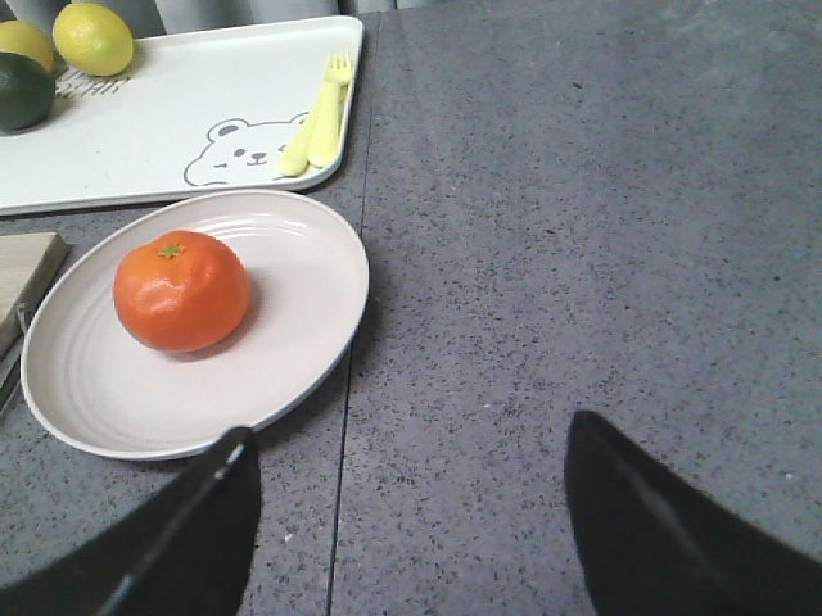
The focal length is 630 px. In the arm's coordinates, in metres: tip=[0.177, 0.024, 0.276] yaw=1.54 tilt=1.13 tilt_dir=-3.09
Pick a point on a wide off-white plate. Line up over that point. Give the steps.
Wide off-white plate: pixel (112, 397)
Where the gripper would land: below the picture
Error right in the picture ≈ -0.202 m
Error up in the picture ≈ 0.149 m
Picture right, in the arm's axes = (cos(yaw), sin(yaw)) = (cos(1.54), sin(1.54)) = (0.031, 1.000)
Picture up, in the arm's axes = (-sin(yaw), cos(yaw)) = (-1.000, 0.031)
Move = error right * picture right + error up * picture up = -0.202 * (0.031, 1.000) + 0.149 * (-1.000, 0.031) = (-0.155, -0.197) m
Target = tip + move = (0.177, 0.024) + (-0.155, -0.197) = (0.022, -0.173) m
Distance to move = sqrt((-0.155)^2 + (-0.197)^2) = 0.251 m
Lined up before moving (within 0.02 m)? 0.251 >= 0.02, so no
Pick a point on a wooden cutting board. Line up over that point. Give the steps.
Wooden cutting board: pixel (32, 257)
Where the gripper would land: below the picture
Error right in the picture ≈ -0.289 m
Error up in the picture ≈ 0.261 m
Picture right, in the arm's axes = (cos(yaw), sin(yaw)) = (cos(1.54), sin(1.54)) = (0.031, 1.000)
Picture up, in the arm's axes = (-sin(yaw), cos(yaw)) = (-1.000, 0.031)
Move = error right * picture right + error up * picture up = -0.289 * (0.031, 1.000) + 0.261 * (-1.000, 0.031) = (-0.270, -0.281) m
Target = tip + move = (0.177, 0.024) + (-0.270, -0.281) = (-0.093, -0.257) m
Distance to move = sqrt((-0.270)^2 + (-0.281)^2) = 0.390 m
Lined up before moving (within 0.02 m)? 0.390 >= 0.02, so no
